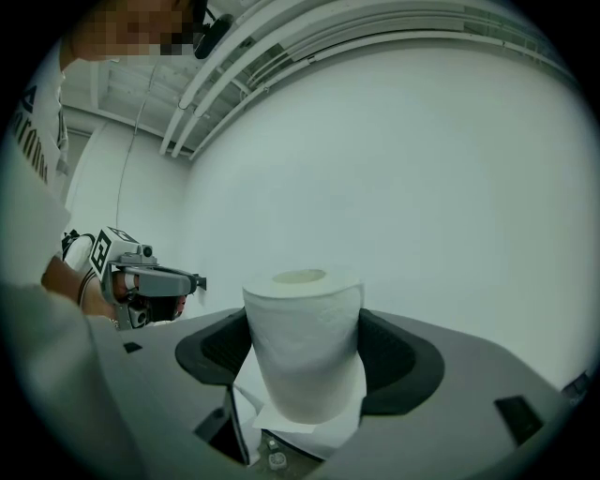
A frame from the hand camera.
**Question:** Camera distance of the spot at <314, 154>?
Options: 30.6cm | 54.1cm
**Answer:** 54.1cm

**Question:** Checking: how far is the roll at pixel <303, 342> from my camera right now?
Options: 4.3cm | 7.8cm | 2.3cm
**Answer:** 7.8cm

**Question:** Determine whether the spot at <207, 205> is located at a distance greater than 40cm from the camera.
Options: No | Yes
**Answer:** Yes

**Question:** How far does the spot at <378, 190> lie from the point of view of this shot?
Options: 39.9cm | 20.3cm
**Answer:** 39.9cm

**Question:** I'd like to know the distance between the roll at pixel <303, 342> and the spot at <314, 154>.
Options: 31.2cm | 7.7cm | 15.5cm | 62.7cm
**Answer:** 62.7cm

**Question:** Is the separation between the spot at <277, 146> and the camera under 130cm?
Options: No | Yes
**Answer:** Yes

